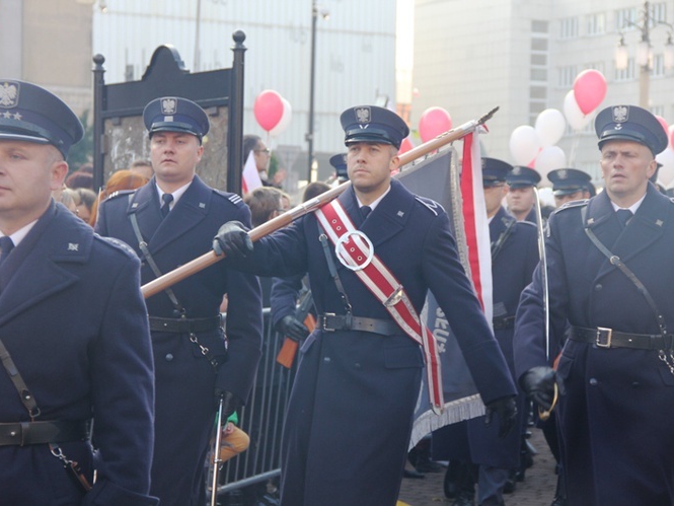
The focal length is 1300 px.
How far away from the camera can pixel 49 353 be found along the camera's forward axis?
3.76 meters

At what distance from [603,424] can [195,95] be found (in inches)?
147

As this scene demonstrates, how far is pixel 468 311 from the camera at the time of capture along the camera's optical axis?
6.01m

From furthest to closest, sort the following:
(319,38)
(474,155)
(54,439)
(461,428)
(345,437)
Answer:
(319,38) > (461,428) > (474,155) > (345,437) > (54,439)

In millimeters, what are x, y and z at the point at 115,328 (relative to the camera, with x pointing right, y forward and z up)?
(-657, 3852, -222)

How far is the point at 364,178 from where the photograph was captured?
616 cm

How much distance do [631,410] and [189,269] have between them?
86.4 inches

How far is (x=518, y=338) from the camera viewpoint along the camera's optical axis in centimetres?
635

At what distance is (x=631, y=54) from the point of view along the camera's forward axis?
7921 centimetres

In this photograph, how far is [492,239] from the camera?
30.5 ft

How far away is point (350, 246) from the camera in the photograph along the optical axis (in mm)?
6110

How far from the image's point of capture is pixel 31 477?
372cm

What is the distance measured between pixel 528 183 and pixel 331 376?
17.0 feet

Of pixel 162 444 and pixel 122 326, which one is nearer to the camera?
pixel 122 326

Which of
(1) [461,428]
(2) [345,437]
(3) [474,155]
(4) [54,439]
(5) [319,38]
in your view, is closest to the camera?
(4) [54,439]

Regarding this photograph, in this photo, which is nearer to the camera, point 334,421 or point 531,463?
point 334,421

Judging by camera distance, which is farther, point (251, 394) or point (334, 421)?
point (251, 394)

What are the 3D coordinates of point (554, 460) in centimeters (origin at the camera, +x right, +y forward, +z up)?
(181, 1084, -172)

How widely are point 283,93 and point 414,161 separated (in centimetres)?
5601

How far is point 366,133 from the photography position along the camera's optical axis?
610 centimetres

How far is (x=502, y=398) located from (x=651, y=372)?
75 cm

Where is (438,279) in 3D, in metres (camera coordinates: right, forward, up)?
(0.47, 6.06, -0.12)

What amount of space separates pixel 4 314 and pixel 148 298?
2.48m
